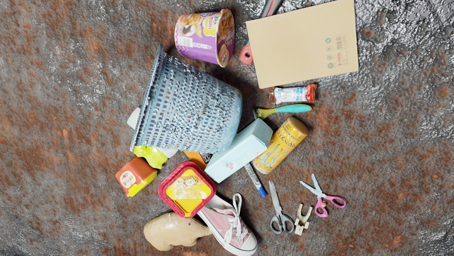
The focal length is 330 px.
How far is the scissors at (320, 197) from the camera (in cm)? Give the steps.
Edge pixels: (301, 180), (321, 217)
Real size across the view ≈ 10.4 cm
Apparent size = √((321 - 301)² + (217 - 180)²) = 42 px
Distance = focal length × real size / apparent size = 330 × 10.4 / 42 = 81.7 cm
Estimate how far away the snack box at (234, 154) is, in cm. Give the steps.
Edge pixels: (208, 175), (270, 127)
Real size across the view ≈ 18.2 cm
Apparent size = √((270 - 208)² + (175 - 127)²) = 78 px
Distance = focal length × real size / apparent size = 330 × 18.2 / 78 = 77.0 cm
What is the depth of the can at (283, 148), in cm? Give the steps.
Edge pixels: (301, 122), (257, 170)
Real size across the view ≈ 15.3 cm
Apparent size = √((301 - 257)² + (170 - 122)²) = 65 px
Distance = focal length × real size / apparent size = 330 × 15.3 / 65 = 77.7 cm
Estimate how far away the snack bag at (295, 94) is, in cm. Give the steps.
Edge pixels: (268, 94), (315, 91)
Real size across the view ≈ 10.2 cm
Apparent size = √((315 - 268)² + (94 - 91)²) = 47 px
Distance = focal length × real size / apparent size = 330 × 10.2 / 47 = 71.6 cm
